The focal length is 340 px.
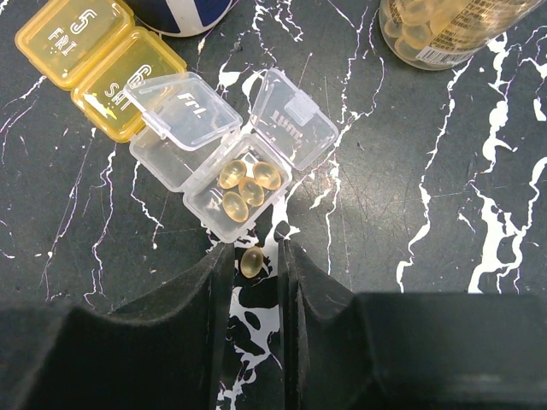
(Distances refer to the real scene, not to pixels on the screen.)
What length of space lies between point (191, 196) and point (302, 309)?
3.04 inches

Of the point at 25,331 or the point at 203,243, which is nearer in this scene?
the point at 25,331

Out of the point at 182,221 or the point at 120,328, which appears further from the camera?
the point at 182,221

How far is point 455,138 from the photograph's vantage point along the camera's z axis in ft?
0.510

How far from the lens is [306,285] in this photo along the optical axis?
8.9 cm

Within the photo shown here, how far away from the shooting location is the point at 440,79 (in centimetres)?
15.5

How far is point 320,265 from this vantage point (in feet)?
0.506

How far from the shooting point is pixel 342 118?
154 mm

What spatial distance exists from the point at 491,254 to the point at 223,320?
0.128 metres

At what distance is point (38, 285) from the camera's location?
0.151 m

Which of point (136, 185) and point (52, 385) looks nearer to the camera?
point (52, 385)

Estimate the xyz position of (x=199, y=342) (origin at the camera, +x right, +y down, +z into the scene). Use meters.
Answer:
(-0.016, 0.029, 0.073)

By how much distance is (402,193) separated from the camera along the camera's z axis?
0.155m

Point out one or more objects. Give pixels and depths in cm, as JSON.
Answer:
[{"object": "pill organiser", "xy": [214, 162], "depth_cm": 13.2}, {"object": "black marbled table", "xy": [410, 256], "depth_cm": 15.5}]

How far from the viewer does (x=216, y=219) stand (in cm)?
13.7

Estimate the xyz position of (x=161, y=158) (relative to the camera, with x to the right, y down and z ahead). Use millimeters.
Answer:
(-44, -19, 131)

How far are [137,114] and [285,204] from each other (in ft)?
0.235

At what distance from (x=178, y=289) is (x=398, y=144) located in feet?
0.388
